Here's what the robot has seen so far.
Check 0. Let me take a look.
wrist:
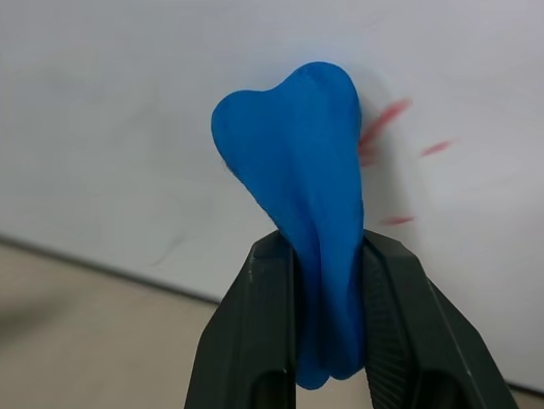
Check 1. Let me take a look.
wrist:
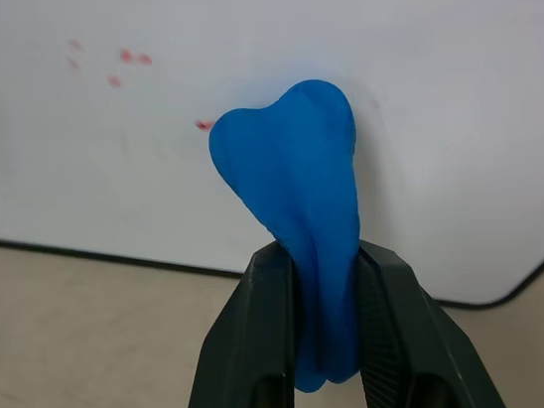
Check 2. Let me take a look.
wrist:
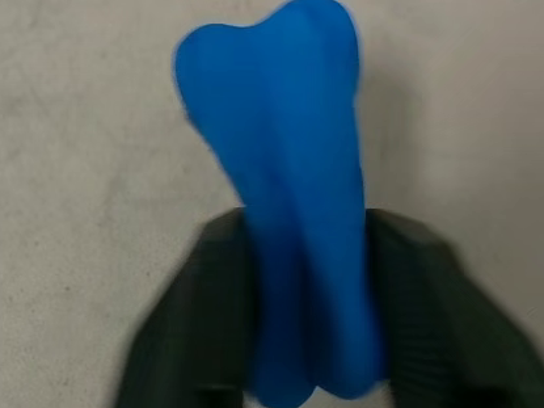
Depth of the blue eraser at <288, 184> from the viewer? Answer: 87 mm
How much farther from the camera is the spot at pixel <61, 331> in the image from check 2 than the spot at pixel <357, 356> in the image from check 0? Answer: 40 mm
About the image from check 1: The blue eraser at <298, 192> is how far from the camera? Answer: 87 mm
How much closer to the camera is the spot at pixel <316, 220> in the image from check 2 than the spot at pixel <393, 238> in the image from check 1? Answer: 48 mm
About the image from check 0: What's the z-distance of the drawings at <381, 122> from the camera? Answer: 108 mm
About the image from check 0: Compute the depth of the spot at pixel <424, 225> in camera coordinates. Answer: 125 mm
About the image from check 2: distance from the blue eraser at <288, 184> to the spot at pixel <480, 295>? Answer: 34 mm
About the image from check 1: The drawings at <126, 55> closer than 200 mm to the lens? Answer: yes
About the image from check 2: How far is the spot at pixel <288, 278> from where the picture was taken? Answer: 90 mm
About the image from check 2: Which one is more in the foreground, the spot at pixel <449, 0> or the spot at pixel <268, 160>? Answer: the spot at pixel <268, 160>
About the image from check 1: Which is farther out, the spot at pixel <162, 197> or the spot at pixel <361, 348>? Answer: the spot at pixel <162, 197>
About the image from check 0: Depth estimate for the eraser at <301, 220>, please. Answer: 87 mm
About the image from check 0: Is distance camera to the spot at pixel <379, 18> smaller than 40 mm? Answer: no
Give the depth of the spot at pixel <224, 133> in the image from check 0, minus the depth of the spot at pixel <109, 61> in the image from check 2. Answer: -47 mm
